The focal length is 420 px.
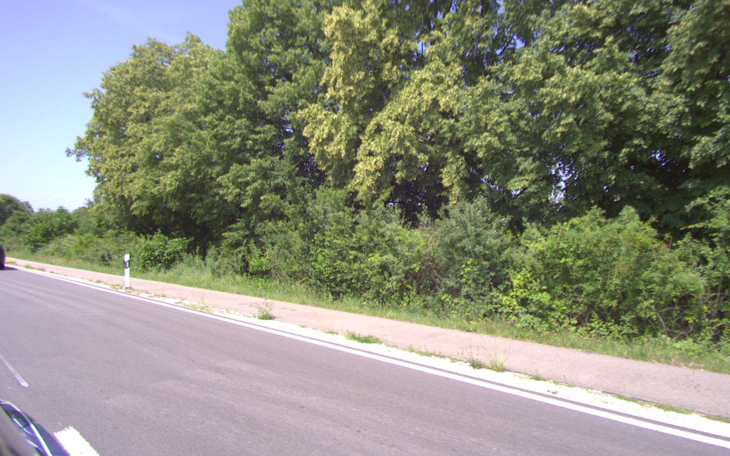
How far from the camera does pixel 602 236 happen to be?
785 centimetres

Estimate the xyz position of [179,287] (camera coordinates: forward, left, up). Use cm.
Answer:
(1643, 727, -229)

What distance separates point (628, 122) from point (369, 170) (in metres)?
6.49

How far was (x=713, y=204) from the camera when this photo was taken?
8070 mm

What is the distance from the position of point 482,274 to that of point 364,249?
147 inches

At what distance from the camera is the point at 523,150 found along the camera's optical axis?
32.7ft

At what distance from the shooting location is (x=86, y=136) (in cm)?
2983

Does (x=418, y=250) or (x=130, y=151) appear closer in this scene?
(x=418, y=250)

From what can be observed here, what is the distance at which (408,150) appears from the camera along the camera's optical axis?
12334 mm

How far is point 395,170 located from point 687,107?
7.32 metres

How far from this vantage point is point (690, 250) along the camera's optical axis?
7766 millimetres

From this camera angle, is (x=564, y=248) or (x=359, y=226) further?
(x=359, y=226)

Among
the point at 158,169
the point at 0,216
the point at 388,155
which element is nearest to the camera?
the point at 388,155

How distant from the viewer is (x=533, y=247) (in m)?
9.59

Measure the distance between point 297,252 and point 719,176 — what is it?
11.2m

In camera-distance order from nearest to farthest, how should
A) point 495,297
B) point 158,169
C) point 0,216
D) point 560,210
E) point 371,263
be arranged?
point 495,297, point 560,210, point 371,263, point 158,169, point 0,216

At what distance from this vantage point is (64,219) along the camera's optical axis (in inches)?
1711

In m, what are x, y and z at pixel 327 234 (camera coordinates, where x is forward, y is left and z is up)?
(12.59, 1.13, -0.18)

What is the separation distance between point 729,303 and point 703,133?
304cm

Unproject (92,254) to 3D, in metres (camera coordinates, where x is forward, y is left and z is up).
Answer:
(32.13, 20.84, -1.98)

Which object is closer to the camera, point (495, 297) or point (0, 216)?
point (495, 297)

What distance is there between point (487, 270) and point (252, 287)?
9.24m

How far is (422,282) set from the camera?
11.5 metres
